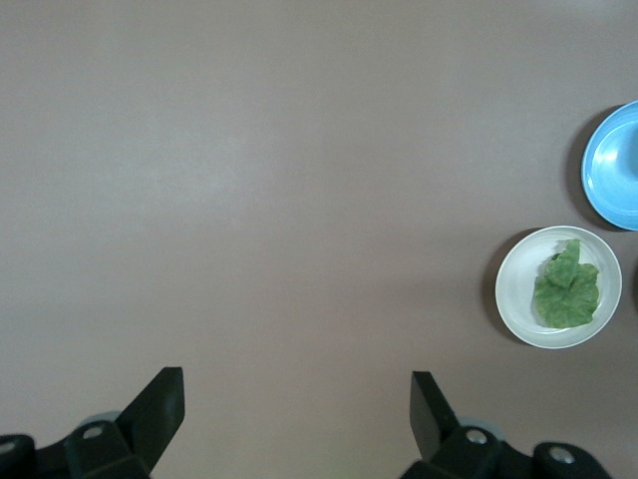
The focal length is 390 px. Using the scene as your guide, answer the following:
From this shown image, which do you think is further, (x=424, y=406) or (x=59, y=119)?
(x=59, y=119)

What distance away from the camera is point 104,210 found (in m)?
0.618

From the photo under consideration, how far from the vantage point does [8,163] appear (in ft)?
1.998

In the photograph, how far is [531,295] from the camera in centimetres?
62.5

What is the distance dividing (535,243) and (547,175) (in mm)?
110

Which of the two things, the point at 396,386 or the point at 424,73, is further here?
the point at 396,386

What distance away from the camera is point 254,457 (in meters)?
0.673

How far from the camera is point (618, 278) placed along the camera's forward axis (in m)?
0.609

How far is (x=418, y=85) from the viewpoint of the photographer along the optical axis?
0.591 m

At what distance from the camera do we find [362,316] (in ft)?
2.099

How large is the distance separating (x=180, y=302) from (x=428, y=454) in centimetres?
58.1

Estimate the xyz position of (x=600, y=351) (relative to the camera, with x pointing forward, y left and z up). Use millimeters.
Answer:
(646, -470, -182)

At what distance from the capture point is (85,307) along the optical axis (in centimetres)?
64.0

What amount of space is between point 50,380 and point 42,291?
15.6 cm

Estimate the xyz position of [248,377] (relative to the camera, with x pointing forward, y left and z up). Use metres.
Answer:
(0.655, 0.125, -0.227)

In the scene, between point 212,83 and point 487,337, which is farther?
point 487,337

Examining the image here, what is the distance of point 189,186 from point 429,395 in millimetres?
561

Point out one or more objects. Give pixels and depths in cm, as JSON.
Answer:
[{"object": "lettuce", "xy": [566, 287], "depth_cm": 61.3}, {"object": "beige plate", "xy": [518, 289], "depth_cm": 62.4}]
